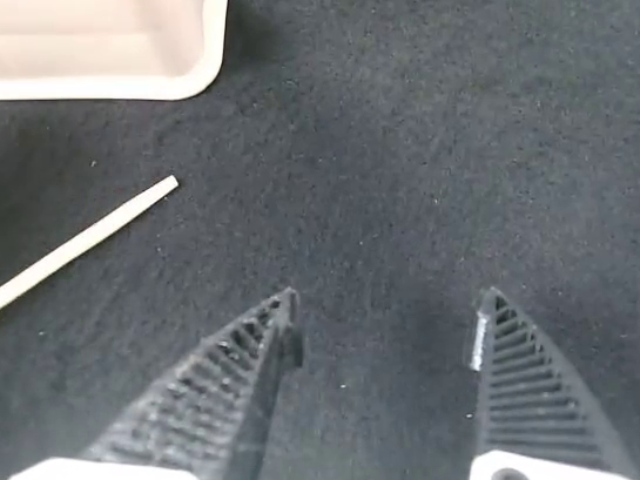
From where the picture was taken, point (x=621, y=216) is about 0.18 meters away.
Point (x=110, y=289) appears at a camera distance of 0.18 meters.
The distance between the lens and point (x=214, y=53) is 0.20 meters.
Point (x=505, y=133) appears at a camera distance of 0.19 meters.
